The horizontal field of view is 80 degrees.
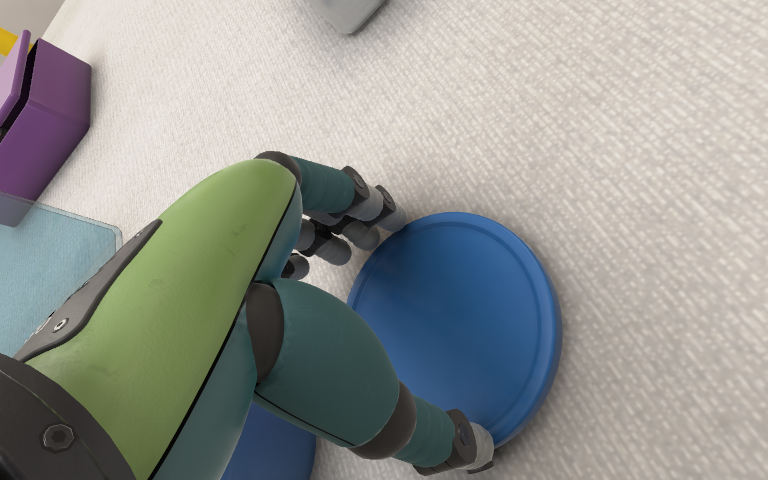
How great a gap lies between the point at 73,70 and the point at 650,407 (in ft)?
2.555

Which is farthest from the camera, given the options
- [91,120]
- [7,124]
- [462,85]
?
[7,124]

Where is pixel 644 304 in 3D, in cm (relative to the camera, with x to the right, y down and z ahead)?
(9.0, 2.2, 15.9)

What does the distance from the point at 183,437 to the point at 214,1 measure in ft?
1.682

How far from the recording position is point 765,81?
0.157m

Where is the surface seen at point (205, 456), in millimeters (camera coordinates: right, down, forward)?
(-29, 35, 75)

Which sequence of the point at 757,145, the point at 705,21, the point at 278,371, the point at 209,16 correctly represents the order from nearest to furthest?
1. the point at 278,371
2. the point at 757,145
3. the point at 705,21
4. the point at 209,16

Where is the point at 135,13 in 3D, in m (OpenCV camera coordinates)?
(-0.344, -0.314, 0.639)

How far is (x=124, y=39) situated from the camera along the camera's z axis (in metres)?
0.633

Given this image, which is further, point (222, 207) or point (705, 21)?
point (705, 21)

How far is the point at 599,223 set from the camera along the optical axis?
0.176 meters

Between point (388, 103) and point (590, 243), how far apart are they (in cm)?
14.5

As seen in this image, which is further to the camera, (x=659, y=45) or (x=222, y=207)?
(x=659, y=45)

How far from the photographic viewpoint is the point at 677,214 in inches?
6.35

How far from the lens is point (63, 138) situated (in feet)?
1.960

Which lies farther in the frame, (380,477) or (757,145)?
(380,477)

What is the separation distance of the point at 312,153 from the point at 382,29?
0.090 metres

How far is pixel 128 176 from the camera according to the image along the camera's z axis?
476 millimetres

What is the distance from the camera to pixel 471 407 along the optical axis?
177 mm

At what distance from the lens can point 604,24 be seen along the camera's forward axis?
0.200 m

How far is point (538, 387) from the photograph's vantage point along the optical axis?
0.535 ft

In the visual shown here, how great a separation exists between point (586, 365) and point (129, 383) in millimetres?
147

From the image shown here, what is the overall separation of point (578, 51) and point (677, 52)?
0.039m
